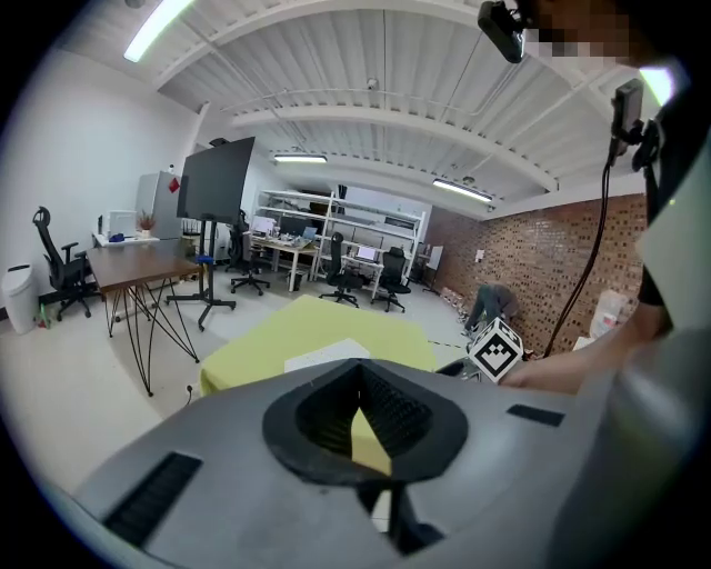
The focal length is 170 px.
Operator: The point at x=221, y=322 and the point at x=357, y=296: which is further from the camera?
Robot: the point at x=357, y=296
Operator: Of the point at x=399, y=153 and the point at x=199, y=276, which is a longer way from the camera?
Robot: the point at x=399, y=153
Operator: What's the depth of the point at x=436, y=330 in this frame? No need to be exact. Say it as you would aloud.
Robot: two hundred fifty-four centimetres
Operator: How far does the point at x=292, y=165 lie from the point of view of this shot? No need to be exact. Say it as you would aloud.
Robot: three hundred seventy-four centimetres
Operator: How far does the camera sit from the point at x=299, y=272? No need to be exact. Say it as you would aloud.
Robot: three hundred five centimetres
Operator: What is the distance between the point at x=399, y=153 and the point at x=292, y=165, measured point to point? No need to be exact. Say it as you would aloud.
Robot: two hundred seventy-five centimetres
